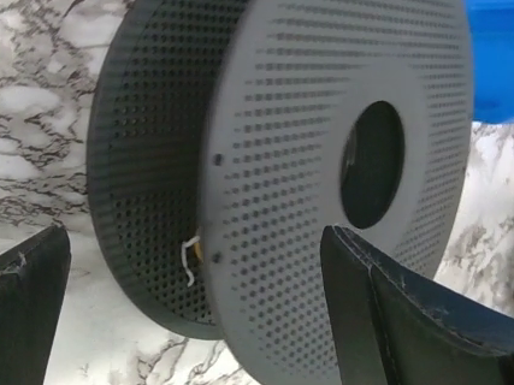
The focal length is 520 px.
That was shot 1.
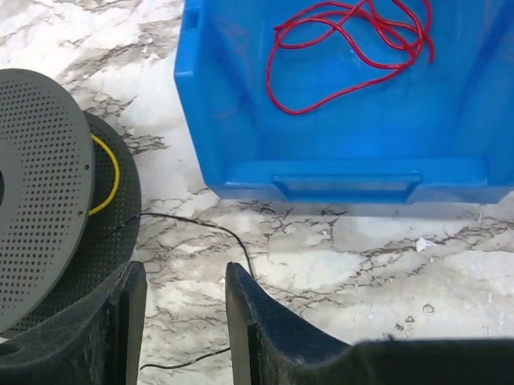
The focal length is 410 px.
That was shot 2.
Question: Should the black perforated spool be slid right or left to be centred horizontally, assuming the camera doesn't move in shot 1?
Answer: right

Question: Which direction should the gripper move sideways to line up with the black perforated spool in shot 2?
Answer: left

